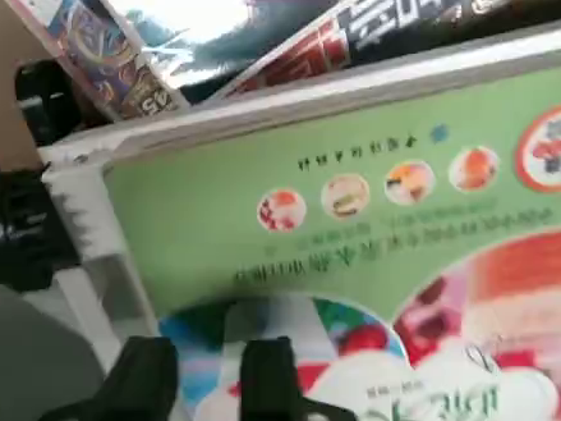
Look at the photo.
Can you tell me whether point (409, 406) or point (81, 50) is closer to the camera?
Answer:
point (409, 406)
what depth is point (72, 349) at
(Unit: cm) Roughly is fine.
Answer:
37
depth from camera for point (55, 4)
(Unit: cm) Roughly is fine.
Answer:
25
does point (253, 22) sit further than 50 cm away from the lens
Answer:
no
Of point (496, 198) and point (359, 31), which lies nearer to the camera?
Answer:
point (496, 198)
Checking: how far is point (55, 4) from point (72, 349), in cm? Roughly is fine.
Answer:
25
How far are point (81, 50) and point (253, 22) from each other, in cm? Roughly is fine.
Answer:
10
